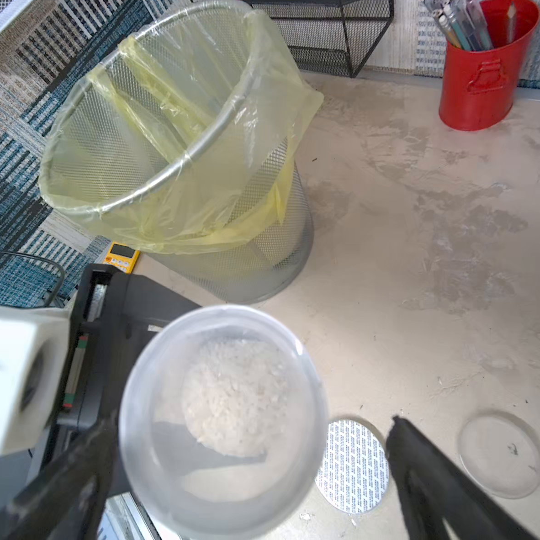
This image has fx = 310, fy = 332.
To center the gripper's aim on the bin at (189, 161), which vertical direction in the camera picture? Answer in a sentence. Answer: From the wrist cam's viewpoint, getting the tool on the bin at (189, 161) means going up.
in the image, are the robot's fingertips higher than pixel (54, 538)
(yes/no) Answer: Yes.
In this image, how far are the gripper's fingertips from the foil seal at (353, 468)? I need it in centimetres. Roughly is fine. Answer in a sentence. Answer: The straight-line distance between the gripper tips and the foil seal at (353, 468) is 31 cm.
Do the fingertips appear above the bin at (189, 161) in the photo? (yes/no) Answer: No.
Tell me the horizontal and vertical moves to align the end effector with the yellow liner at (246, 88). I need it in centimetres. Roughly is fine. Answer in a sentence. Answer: Depth aside, aligning with the yellow liner at (246, 88) needs a move of 1 cm to the left and 9 cm up.
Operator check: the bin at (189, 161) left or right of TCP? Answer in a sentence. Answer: The side of the gripper that the bin at (189, 161) is on is the left.
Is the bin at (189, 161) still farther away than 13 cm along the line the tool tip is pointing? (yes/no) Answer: Yes
